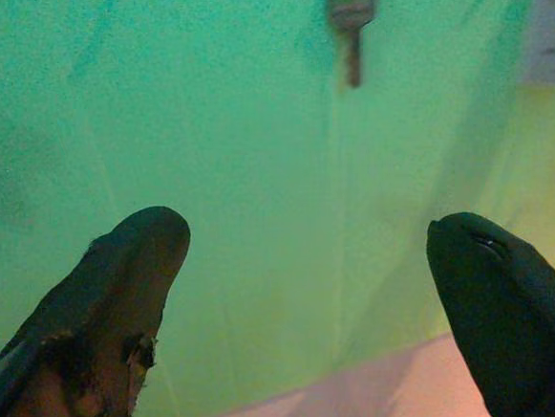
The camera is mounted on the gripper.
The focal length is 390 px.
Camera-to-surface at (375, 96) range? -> ~221 mm.
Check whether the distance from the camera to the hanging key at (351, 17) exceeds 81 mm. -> Yes.
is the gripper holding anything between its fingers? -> no, nothing
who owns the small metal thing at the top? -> can't tell from the photo
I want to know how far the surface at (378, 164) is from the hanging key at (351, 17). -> ~90 mm.
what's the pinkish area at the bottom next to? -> the green surface
